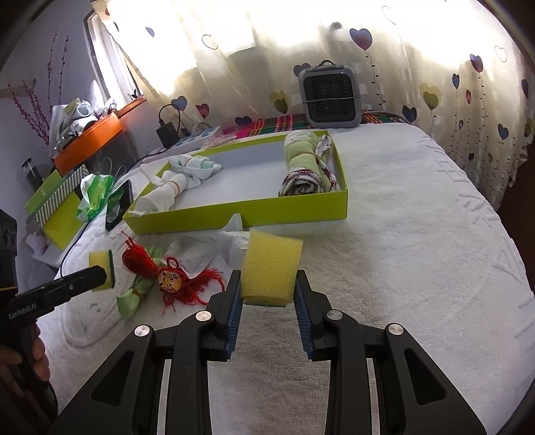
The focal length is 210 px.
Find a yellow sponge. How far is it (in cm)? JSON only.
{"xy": [270, 265], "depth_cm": 11.4}
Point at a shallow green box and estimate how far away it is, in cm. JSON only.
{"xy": [255, 171], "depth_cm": 28.1}
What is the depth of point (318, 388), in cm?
9.3
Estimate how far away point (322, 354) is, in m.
0.07
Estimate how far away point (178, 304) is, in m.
0.16
